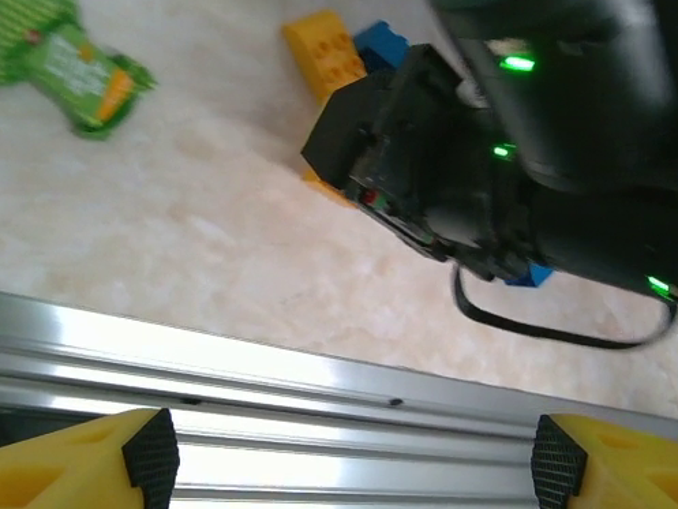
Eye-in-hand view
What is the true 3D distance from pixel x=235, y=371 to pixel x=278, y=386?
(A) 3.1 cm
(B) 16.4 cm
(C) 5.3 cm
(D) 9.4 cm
(A)
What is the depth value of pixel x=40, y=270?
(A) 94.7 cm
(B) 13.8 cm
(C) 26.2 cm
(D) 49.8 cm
(C)
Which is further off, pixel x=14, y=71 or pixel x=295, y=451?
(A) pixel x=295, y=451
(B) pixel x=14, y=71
(A)
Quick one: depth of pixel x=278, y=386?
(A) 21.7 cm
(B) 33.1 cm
(B)
